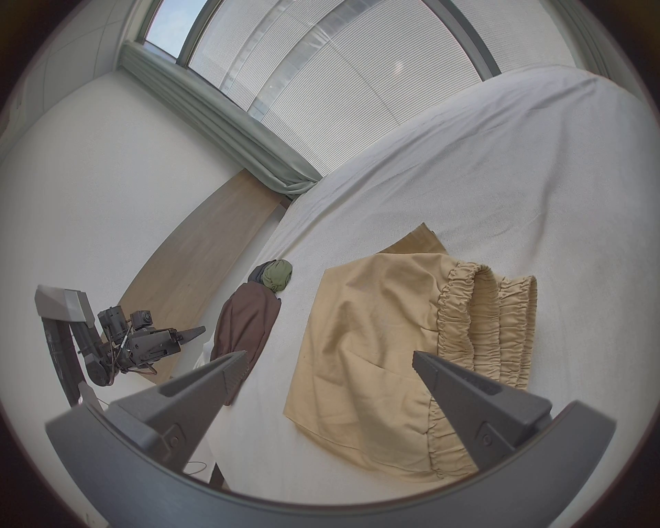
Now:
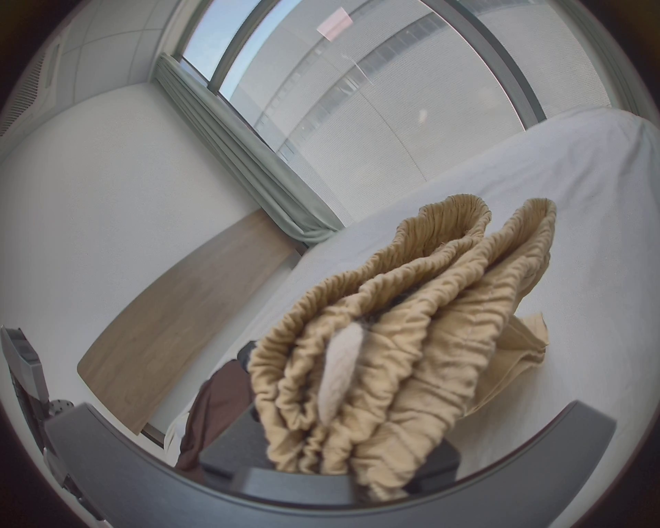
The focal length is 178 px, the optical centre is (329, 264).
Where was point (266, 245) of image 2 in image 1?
[254, 200]
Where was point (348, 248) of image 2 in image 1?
[326, 189]
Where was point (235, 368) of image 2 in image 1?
[248, 285]
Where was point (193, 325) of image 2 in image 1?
[202, 275]
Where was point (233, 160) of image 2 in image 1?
[213, 128]
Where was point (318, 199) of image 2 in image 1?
[296, 154]
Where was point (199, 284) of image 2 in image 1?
[201, 241]
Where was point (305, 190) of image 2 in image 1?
[284, 147]
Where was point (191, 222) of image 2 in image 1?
[183, 189]
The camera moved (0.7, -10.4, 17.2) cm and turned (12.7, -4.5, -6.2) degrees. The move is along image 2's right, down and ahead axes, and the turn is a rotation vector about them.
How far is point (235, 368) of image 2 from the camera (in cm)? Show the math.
Match in image 1: (248, 285)
Lens distortion: too large to triangulate
Depth ≈ 39.0 cm
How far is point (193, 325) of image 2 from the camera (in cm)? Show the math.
Match in image 1: (202, 275)
Lens distortion: too large to triangulate
Depth ≈ 68.2 cm
